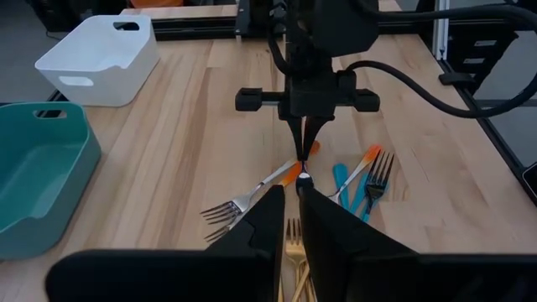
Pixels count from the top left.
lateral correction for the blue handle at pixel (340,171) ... right
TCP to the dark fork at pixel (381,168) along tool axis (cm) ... 25.9
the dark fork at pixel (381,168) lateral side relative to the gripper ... right
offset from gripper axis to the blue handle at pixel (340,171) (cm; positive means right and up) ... [8.7, -9.8]
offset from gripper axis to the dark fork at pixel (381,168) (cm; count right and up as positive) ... [14.7, -9.5]
